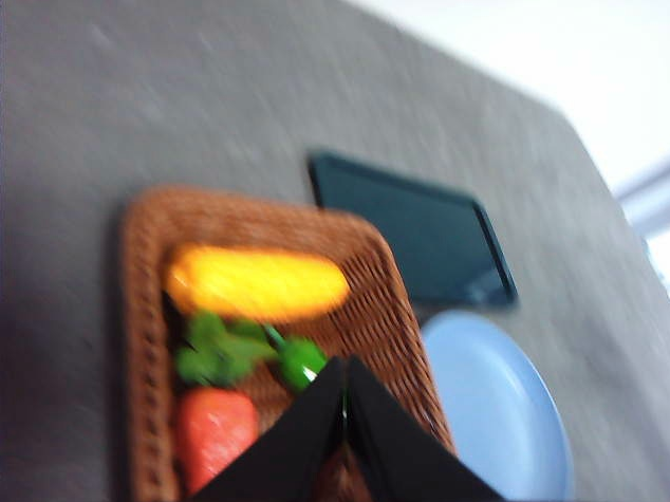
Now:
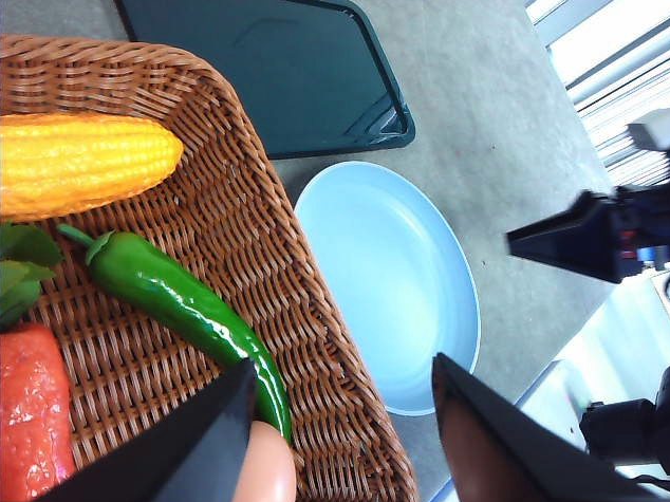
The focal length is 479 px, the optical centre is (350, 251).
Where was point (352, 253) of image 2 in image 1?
[456, 395]
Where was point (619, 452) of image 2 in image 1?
out of view
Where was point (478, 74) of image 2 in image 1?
[576, 260]
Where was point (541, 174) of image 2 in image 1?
[639, 360]
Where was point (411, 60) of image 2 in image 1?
[517, 241]
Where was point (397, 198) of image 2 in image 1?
[499, 354]
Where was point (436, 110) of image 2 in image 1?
[537, 285]
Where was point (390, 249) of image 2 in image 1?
[489, 400]
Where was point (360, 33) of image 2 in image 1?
[476, 216]
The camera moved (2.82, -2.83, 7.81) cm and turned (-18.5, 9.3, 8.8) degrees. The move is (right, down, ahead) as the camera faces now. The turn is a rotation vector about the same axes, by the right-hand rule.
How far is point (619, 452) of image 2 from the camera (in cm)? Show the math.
Match in image 1: out of view, so can't triangulate
Depth by eye: about 47.6 cm
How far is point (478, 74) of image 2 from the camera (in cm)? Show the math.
Match in image 1: (576, 260)
Lens distortion: small
Without the rotation = (576, 260) rotated by (18.5, -9.3, -8.8) degrees = (483, 76)
Shift in x = 483 - 478 = 5 px, too small to triangulate
Depth by eye: about 67.5 cm
